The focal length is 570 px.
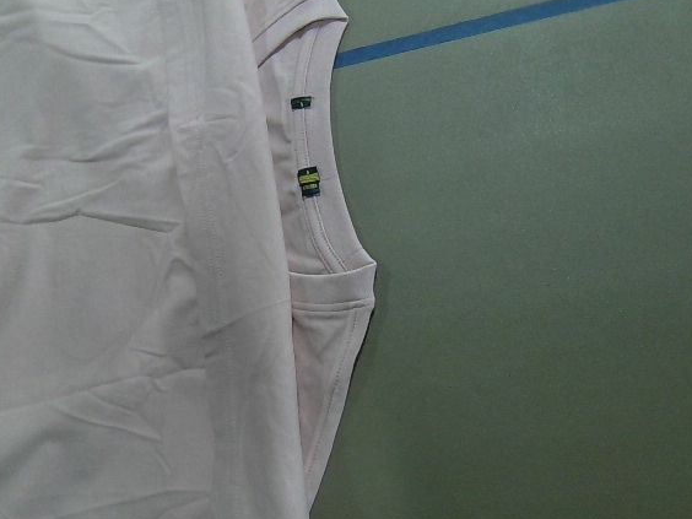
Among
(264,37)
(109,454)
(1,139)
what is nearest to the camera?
(109,454)

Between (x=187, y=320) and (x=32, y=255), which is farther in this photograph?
(x=32, y=255)

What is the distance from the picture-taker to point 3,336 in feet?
1.160

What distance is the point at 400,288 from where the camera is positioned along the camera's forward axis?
30.7 cm

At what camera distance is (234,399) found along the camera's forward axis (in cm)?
31.4

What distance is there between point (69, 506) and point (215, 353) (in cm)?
12.1

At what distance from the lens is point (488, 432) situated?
28.2 cm

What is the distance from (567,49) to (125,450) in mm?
335

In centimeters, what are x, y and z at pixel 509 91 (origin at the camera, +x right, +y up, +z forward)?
(9.1, 9.3, 31.6)

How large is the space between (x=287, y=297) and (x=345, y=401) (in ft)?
0.212

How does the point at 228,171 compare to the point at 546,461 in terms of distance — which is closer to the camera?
the point at 546,461

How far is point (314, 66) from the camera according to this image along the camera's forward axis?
0.343 metres

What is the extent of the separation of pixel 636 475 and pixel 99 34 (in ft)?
1.363

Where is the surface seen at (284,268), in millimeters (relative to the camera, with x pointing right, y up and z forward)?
(-34, -5, 315)

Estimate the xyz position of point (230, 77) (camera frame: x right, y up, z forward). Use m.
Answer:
(-0.071, 0.111, 0.348)

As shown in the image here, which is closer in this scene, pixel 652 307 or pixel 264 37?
pixel 652 307

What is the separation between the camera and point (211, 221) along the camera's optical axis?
33.1cm

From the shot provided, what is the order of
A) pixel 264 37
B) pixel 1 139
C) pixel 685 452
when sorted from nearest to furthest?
pixel 685 452 < pixel 264 37 < pixel 1 139

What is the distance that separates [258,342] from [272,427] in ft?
0.152

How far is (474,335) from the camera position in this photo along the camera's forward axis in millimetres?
294

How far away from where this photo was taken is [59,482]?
32.5 cm

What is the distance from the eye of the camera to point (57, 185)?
369 millimetres

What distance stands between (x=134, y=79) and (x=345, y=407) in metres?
0.252
